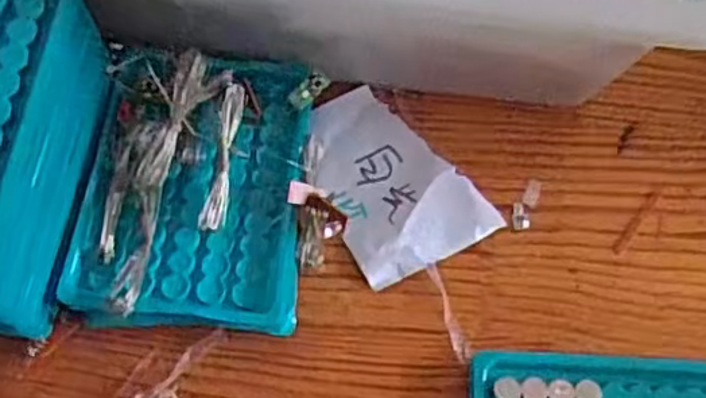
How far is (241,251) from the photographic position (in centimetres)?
35.2

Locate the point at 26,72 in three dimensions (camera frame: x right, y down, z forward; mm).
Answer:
(-125, -48, 303)

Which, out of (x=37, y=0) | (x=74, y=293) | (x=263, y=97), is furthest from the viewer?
(x=263, y=97)

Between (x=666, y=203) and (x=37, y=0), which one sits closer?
(x=37, y=0)

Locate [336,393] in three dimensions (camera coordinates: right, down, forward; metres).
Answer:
(-0.007, 0.086, 0.351)

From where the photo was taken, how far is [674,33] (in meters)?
0.297

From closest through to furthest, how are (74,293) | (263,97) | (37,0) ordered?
(37,0) → (74,293) → (263,97)

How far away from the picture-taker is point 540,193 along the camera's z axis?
15.27 inches

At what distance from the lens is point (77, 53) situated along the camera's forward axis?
326 mm

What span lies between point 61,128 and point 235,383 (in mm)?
131

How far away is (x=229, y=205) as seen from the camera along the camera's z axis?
0.358 m

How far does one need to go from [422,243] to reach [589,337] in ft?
0.288

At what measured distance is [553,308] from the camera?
0.370 meters

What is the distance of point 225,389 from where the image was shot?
0.347 meters

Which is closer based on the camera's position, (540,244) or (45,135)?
(45,135)

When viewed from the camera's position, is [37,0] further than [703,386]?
No

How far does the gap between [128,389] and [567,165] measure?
23.2 cm

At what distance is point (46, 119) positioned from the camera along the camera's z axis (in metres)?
0.311

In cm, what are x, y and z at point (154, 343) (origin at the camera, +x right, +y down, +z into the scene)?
(-9.0, 6.5, 36.1)

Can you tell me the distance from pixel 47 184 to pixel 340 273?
132mm

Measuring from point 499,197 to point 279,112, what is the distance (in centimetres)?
11.3

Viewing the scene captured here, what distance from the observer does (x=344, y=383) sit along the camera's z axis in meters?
0.353

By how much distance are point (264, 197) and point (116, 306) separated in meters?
0.082
